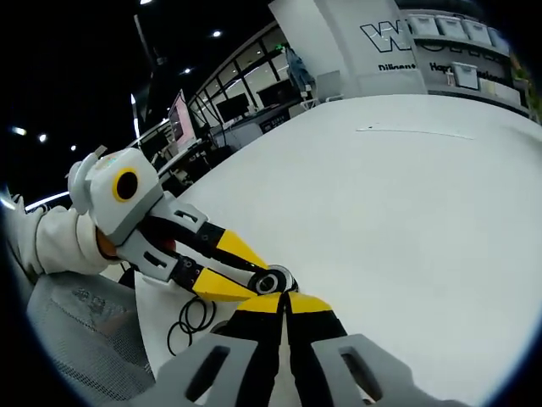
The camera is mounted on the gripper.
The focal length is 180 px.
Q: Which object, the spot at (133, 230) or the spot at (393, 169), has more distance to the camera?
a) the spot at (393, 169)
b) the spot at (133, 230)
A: a
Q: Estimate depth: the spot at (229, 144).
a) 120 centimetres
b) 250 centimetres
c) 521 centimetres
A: b
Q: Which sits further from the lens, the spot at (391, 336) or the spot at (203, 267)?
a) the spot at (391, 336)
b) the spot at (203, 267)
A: b
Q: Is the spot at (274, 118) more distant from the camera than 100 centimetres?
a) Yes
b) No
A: a
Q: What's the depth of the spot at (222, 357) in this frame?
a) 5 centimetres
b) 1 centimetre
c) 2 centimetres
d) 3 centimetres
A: a
